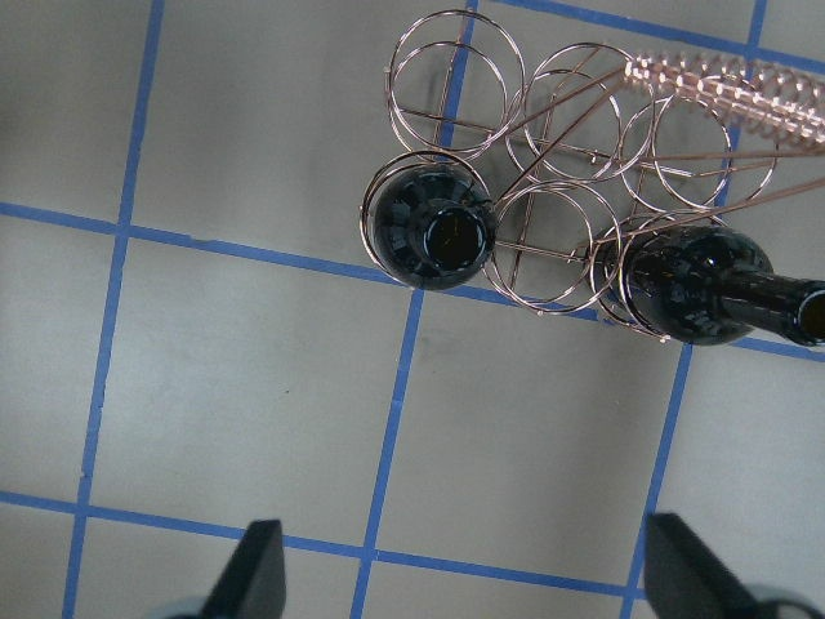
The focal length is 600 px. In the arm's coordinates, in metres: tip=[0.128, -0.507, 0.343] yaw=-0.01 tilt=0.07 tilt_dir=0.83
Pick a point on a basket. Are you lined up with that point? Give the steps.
Basket: at (567, 141)
Where the gripper would land: (413, 362)
Gap right in the image ≈ 0.130 m
Gap up in the image ≈ 0.179 m
Image right, in the arm's axes = (cos(yaw), sin(yaw)) = (cos(-0.01), sin(-0.01)) = (1.000, -0.010)
Image up, in the arm's axes = (-sin(yaw), cos(yaw)) = (0.010, 1.000)
Move = gap right × image right + gap up × image up = 0.130 × (1.000, -0.010) + 0.179 × (0.010, 1.000) = (0.132, 0.178) m
Goal = tip + move = (0.128, -0.507) + (0.132, 0.178) = (0.260, -0.329) m
Distance to move = √(0.132² + 0.178²) = 0.222 m
Lined up (within 0.02 m)? 0.222 ≥ 0.02, so no
